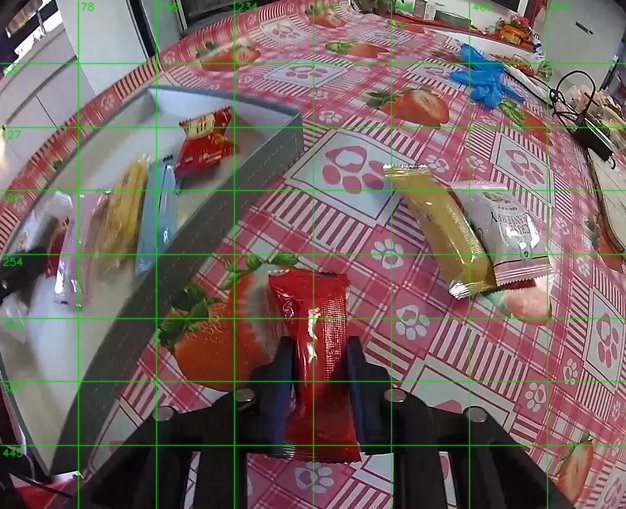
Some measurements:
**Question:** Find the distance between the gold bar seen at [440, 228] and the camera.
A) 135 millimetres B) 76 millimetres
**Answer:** A

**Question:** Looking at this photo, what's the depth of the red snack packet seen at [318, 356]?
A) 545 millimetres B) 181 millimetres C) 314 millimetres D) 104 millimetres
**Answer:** D

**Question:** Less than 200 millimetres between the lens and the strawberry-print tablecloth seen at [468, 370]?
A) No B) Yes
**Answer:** B

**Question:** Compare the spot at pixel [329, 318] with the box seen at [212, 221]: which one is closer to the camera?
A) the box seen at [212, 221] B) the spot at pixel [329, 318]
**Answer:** B

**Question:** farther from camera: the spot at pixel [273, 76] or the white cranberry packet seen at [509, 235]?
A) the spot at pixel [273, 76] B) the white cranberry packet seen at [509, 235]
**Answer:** A

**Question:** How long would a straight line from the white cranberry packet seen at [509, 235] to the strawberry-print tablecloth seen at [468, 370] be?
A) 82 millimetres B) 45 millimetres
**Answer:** A

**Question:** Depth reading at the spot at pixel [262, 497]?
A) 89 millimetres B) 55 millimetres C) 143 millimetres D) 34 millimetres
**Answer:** A

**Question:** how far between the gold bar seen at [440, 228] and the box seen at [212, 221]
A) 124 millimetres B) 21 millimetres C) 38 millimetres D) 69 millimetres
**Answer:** A

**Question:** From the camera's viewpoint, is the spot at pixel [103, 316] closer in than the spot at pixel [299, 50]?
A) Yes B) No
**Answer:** A

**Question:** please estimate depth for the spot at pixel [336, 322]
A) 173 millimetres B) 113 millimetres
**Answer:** B

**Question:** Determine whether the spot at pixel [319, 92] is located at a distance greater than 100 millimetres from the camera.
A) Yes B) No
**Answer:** A

